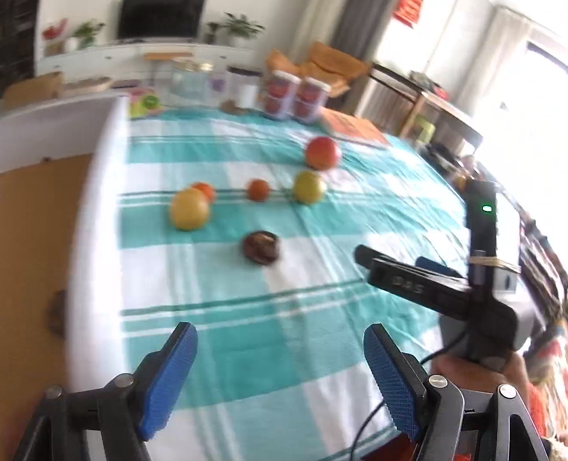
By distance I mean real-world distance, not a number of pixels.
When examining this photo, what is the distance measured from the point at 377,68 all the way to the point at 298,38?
0.924 m

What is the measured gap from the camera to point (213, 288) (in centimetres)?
25.5

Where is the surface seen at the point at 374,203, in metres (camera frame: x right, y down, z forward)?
(0.165, -0.052, 0.470)

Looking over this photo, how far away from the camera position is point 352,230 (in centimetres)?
38.8

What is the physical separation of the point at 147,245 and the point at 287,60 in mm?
2214

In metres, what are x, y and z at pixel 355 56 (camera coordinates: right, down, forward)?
(0.695, -1.724, 2.150)

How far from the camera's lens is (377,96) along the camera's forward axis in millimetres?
2216

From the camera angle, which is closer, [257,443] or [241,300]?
[257,443]

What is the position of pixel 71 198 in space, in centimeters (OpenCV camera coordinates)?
(-27.7, -5.0, 26.6)

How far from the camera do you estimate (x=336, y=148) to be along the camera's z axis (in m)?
0.459

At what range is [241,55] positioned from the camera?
2314mm

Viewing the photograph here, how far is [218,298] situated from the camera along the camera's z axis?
249 millimetres

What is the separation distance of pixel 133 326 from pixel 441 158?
115.2cm

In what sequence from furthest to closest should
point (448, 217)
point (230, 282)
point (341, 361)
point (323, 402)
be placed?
point (448, 217) → point (230, 282) → point (341, 361) → point (323, 402)

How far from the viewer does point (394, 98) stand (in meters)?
2.066

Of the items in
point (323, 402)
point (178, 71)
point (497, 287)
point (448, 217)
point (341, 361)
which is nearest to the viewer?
point (497, 287)

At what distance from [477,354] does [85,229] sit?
0.272 m

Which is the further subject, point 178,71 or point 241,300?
point 178,71

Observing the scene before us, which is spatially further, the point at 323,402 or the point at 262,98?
the point at 262,98

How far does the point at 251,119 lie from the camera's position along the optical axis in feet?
1.899

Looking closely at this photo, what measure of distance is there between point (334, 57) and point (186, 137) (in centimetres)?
227.7

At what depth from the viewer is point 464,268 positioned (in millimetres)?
423

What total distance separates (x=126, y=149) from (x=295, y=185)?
28.6cm
